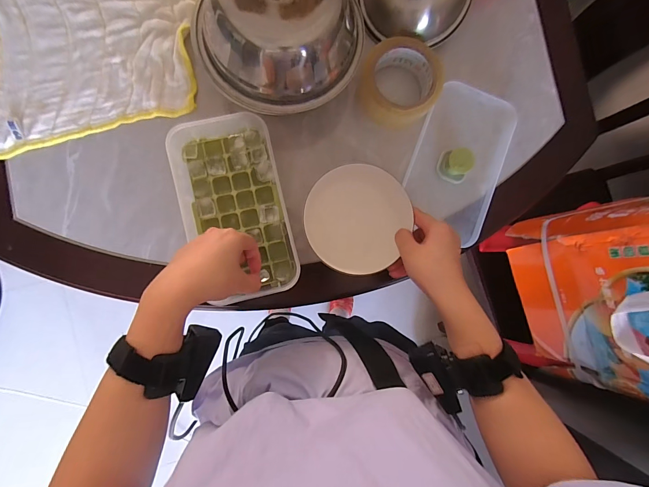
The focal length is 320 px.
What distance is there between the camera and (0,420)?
1180mm

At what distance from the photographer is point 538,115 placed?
47.5 centimetres

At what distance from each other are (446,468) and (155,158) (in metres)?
0.45

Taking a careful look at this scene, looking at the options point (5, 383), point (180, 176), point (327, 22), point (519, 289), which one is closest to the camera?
point (327, 22)

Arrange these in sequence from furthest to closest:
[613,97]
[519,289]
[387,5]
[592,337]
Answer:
[613,97], [519,289], [592,337], [387,5]

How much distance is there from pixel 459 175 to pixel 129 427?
0.46 m

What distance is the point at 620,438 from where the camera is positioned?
1.789 ft

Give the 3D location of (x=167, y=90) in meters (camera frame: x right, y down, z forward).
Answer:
(-0.208, -0.202, 0.427)

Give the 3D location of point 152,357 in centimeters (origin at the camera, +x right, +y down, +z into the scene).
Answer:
(-14.2, 9.4, 26.7)

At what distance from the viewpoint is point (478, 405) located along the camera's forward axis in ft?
1.01

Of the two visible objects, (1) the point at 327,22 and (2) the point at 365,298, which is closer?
(1) the point at 327,22

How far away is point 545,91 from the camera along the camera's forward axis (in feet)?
1.56

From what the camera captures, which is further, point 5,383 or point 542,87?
point 5,383

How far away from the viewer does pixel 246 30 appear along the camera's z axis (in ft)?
1.09

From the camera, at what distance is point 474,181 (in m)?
0.46

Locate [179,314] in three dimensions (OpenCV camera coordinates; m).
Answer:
(-0.125, 0.061, 0.278)

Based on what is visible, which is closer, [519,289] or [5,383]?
[519,289]

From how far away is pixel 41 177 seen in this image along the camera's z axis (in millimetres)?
413

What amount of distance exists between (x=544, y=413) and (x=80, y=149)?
1.955 ft

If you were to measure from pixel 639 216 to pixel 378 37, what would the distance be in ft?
1.48

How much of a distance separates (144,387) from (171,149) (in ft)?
0.84

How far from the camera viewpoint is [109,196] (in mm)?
422
